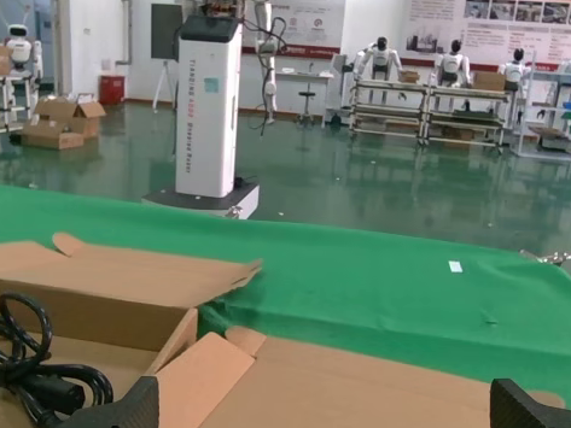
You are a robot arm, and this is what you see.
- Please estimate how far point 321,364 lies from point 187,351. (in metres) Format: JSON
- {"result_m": 0.132}
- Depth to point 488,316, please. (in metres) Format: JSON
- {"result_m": 0.571}
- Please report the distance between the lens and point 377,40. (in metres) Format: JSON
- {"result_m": 6.389}
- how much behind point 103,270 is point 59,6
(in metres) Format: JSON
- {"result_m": 5.481}
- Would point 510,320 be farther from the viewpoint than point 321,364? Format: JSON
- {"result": true}
